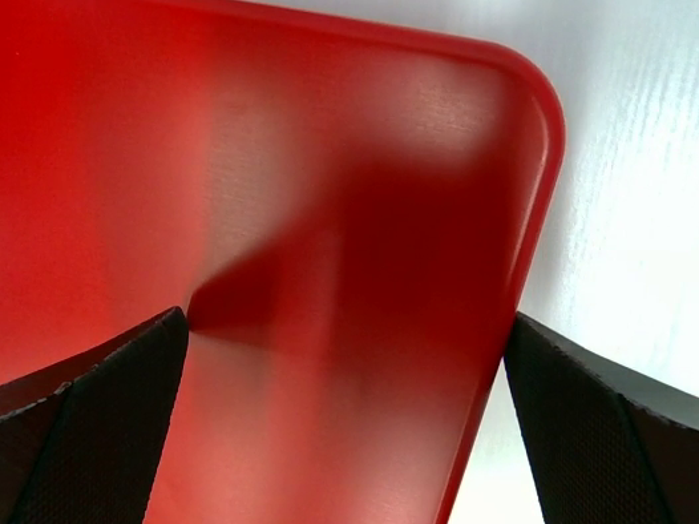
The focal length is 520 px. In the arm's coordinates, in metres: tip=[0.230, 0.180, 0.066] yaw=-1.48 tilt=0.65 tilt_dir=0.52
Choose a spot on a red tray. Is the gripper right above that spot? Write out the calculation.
Red tray: at (328, 184)
Where the gripper would land: (343, 322)
Gap right in the image ≈ 0.000 m
Gap up in the image ≈ 0.041 m
Image right, in the arm's axes = (cos(yaw), sin(yaw)) = (cos(-1.48), sin(-1.48)) = (0.091, -0.996)
Image up, in the arm's axes = (-sin(yaw), cos(yaw)) = (0.996, 0.091)
Move = gap right * image right + gap up * image up = 0.000 * (0.091, -0.996) + 0.041 * (0.996, 0.091) = (0.041, 0.004) m
Goal = tip + move = (0.230, 0.180) + (0.041, 0.004) = (0.271, 0.184) m
Distance to move = sqrt(0.041^2 + 0.004^2) = 0.041 m
Lined up (within 0.02 m)? 0.041 >= 0.02, so no
